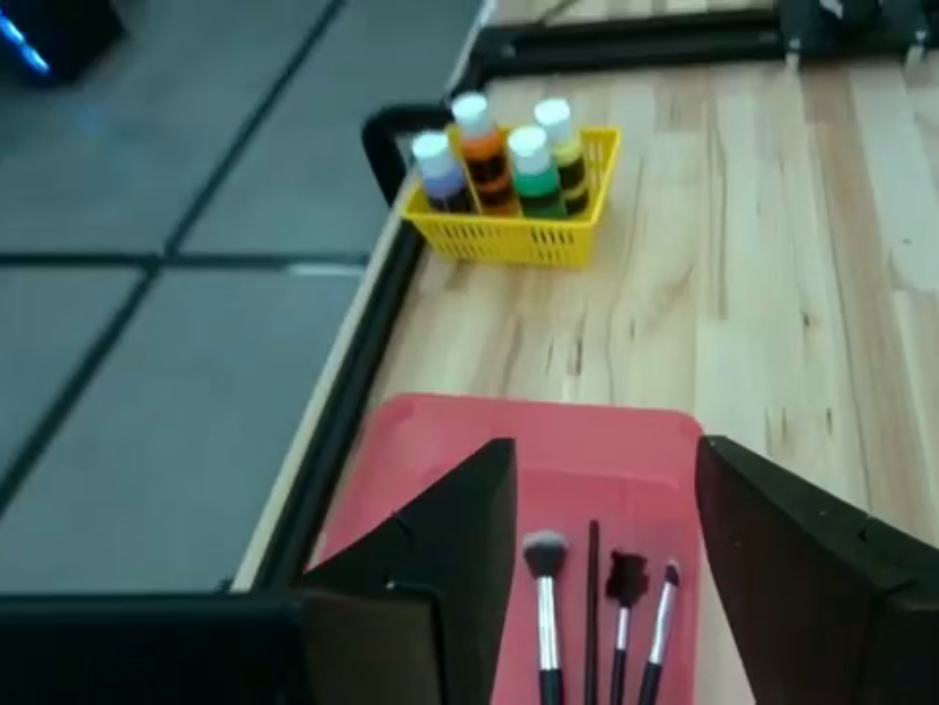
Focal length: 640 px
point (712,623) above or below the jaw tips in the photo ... Below
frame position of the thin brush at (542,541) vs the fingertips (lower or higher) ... Lower
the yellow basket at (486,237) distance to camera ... 0.484m
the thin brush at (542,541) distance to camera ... 0.352m
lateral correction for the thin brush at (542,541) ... Left
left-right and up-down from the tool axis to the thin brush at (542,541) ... Left 0.019m and down 0.160m
